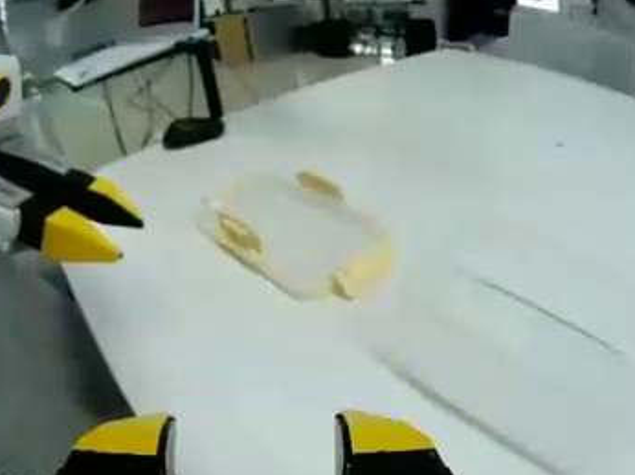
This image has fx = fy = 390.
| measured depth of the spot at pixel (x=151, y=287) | 0.308 meters |
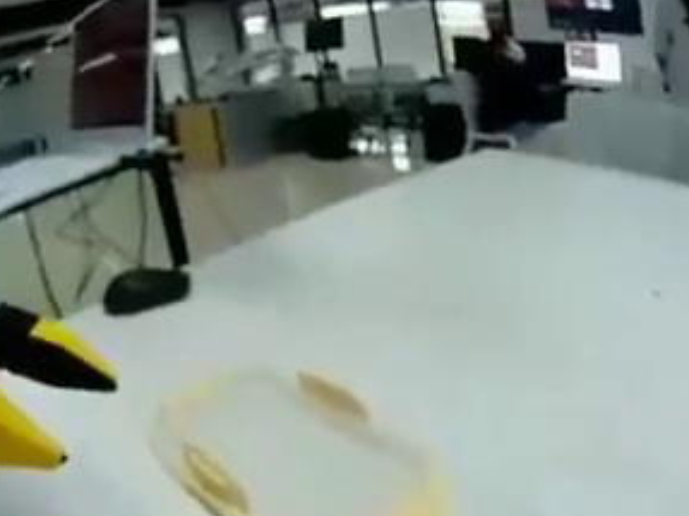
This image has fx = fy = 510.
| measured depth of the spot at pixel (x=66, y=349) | 0.205 meters |
